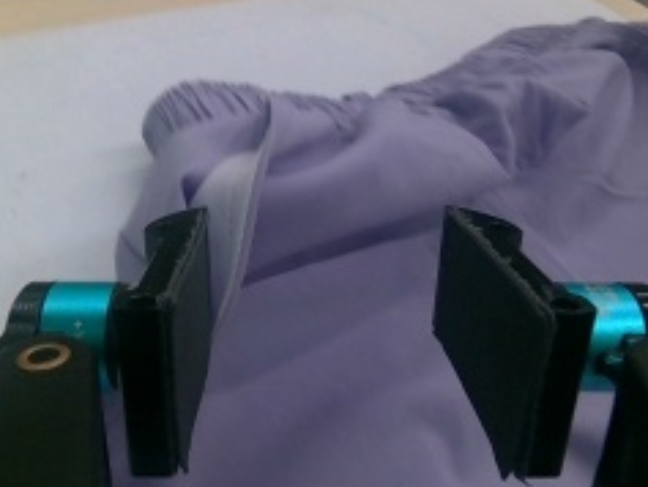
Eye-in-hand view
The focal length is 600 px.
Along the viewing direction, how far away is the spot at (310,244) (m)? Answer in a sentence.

The spot at (310,244) has a depth from the camera of 0.195 meters.

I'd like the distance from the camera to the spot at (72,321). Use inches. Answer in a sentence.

The spot at (72,321) appears at a camera distance of 3.0 inches.

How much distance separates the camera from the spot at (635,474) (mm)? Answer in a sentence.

Along the camera's viewing axis, the spot at (635,474) is 72 millimeters out.

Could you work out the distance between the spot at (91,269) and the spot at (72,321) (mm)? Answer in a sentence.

A string stretched from the spot at (91,269) to the spot at (72,321) would measure 116 millimeters.

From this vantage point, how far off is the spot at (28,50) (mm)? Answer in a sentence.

In camera coordinates, the spot at (28,50) has a depth of 254 millimeters.

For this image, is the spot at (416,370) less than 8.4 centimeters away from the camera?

No.

